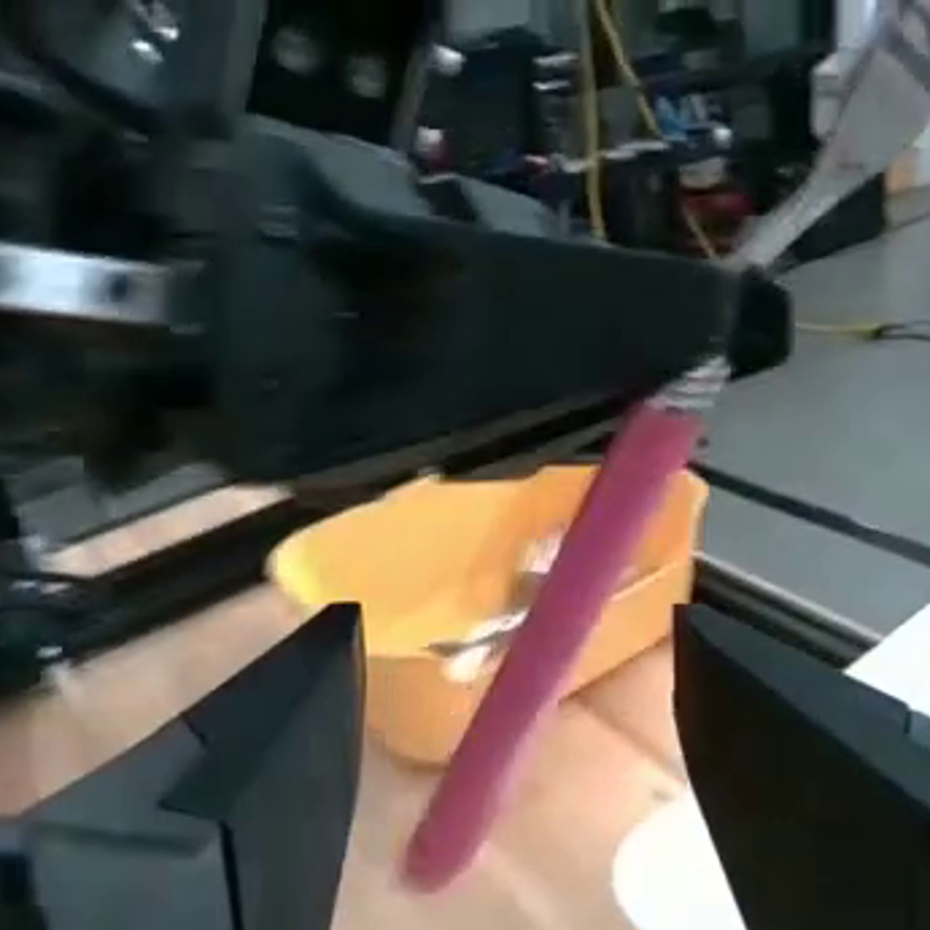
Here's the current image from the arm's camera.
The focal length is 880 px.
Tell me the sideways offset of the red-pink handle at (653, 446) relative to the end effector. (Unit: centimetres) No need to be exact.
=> right: 2
